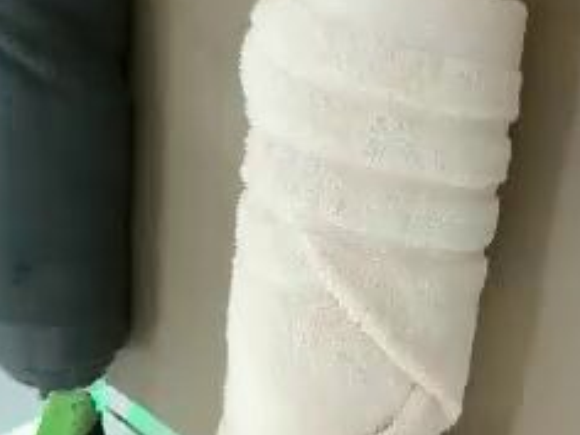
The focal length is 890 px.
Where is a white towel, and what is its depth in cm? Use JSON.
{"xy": [379, 70], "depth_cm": 22.5}
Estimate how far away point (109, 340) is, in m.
0.39
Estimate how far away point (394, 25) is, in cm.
22.3
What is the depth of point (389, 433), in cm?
25.3
